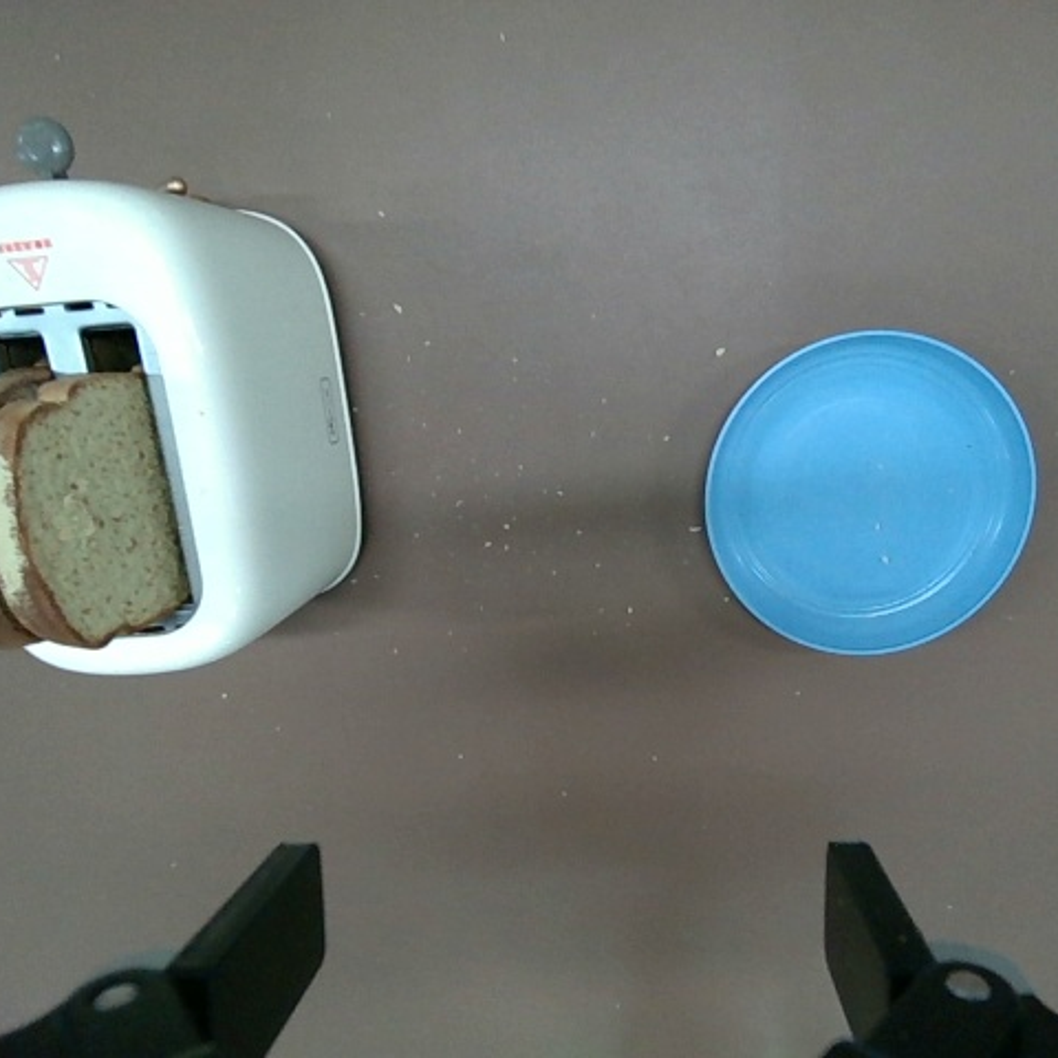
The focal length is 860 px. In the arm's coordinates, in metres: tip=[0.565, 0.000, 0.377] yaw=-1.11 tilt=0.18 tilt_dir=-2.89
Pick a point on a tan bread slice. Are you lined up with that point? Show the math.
Tan bread slice: pixel (78, 519)
Going straight down, the gripper lands at: (636, 476)
Error right in the picture ≈ -0.216 m
Error up in the picture ≈ 0.027 m, after correcting for the viewing angle (in raw pixels, the point is below the landing spot)
Picture right, in the arm's axes = (cos(yaw), sin(yaw)) = (cos(-1.11), sin(-1.11)) = (0.445, -0.896)
Picture up, in the arm's axes = (-sin(yaw), cos(yaw)) = (0.896, 0.445)
Move = error right * picture right + error up * picture up = -0.216 * (0.445, -0.896) + 0.027 * (0.896, 0.445) = (-0.072, 0.206) m
Goal = tip + move = (0.565, 0.000) + (-0.072, 0.206) = (0.493, 0.206) m
Length of the move = sqrt((-0.072)^2 + 0.206^2) = 0.218 m
Lined up (within 0.02 m)? 0.218 >= 0.02, so no
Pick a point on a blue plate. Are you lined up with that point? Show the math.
Blue plate: pixel (871, 474)
Going straight down, the gripper lands at: (636, 476)
Error right in the picture ≈ 0.145 m
Error up in the picture ≈ 0.000 m
Picture right, in the arm's axes = (cos(yaw), sin(yaw)) = (cos(-1.11), sin(-1.11)) = (0.445, -0.896)
Picture up, in the arm's axes = (-sin(yaw), cos(yaw)) = (0.896, 0.445)
Move = error right * picture right + error up * picture up = 0.145 * (0.445, -0.896) + 0.000 * (0.896, 0.445) = (0.065, -0.130) m
Goal = tip + move = (0.565, 0.000) + (0.065, -0.130) = (0.630, -0.130) m
Length of the move = sqrt(0.065^2 + (-0.130)^2) = 0.145 m
Lined up (within 0.02 m)? 0.145 >= 0.02, so no
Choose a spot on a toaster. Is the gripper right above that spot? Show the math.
Toaster: pixel (78, 276)
Going straight down, the gripper lands at: (636, 476)
Error right in the picture ≈ -0.229 m
Error up in the picture ≈ 0.121 m
Picture right, in the arm's axes = (cos(yaw), sin(yaw)) = (cos(-1.11), sin(-1.11)) = (0.445, -0.896)
Picture up, in the arm's axes = (-sin(yaw), cos(yaw)) = (0.896, 0.445)
Move = error right * picture right + error up * picture up = -0.229 * (0.445, -0.896) + 0.121 * (0.896, 0.445) = (0.007, 0.259) m
Goal = tip + move = (0.565, 0.000) + (0.007, 0.259) = (0.572, 0.259) m
Length of the move = sqrt(0.007^2 + 0.259^2) = 0.259 m
Lined up (within 0.02 m)? 0.259 >= 0.02, so no
